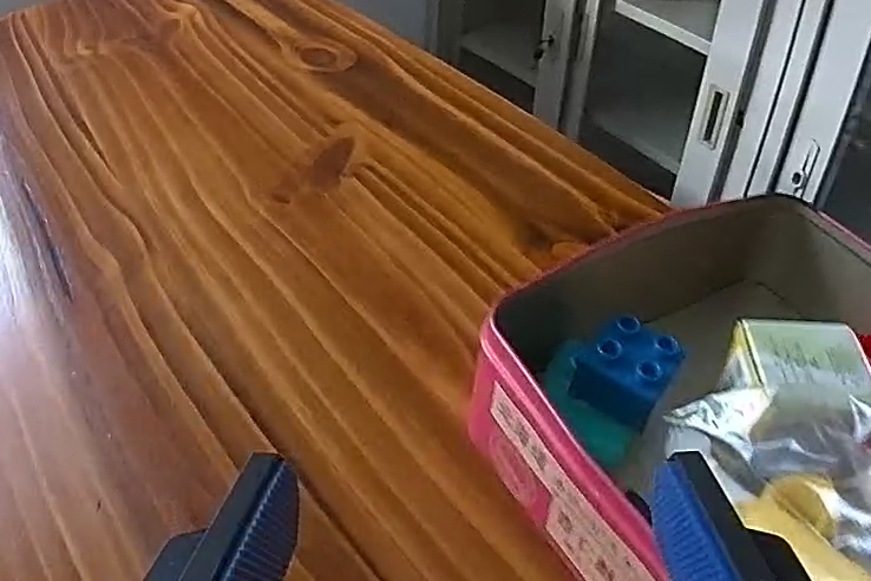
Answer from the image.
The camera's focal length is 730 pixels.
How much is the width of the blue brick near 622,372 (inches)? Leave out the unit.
1.3

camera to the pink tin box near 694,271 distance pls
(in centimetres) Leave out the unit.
31.6

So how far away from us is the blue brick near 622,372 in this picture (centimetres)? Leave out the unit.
24.7

